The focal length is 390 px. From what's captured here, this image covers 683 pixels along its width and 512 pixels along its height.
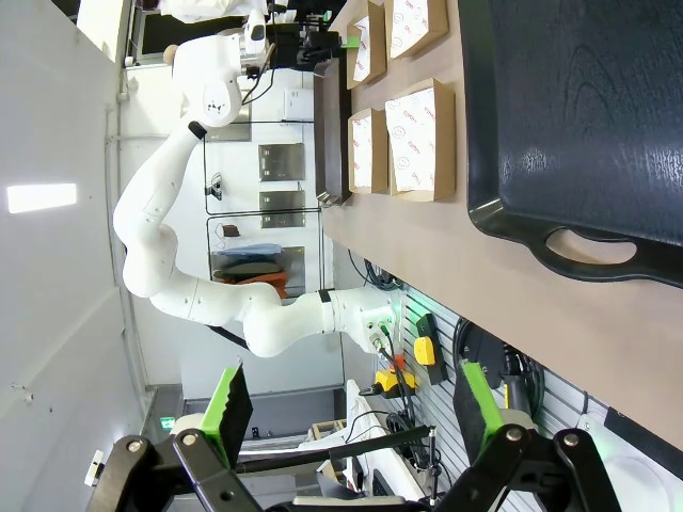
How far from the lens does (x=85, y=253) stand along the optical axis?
2991 millimetres

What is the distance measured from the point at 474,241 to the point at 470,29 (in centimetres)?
22.3

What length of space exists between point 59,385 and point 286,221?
9.367 feet

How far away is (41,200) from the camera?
7.277ft

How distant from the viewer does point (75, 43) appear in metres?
2.461

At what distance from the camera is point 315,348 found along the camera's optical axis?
4524 millimetres

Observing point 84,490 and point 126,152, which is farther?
point 126,152

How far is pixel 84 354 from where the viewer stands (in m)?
2.727

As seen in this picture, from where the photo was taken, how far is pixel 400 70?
0.527 m

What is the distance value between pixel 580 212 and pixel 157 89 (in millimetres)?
4623

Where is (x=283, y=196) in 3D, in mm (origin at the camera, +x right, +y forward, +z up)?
(-700, 4196, 750)

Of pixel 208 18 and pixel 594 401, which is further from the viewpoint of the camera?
pixel 208 18

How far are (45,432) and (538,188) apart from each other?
296.4 centimetres

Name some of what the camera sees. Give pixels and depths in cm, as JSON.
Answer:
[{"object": "black tray", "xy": [575, 106], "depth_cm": 23.7}]

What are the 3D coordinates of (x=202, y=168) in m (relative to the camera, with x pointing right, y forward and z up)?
(-1.592, 3.983, 1.066)

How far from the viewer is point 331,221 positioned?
103.3cm

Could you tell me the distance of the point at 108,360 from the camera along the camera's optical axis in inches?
126.15
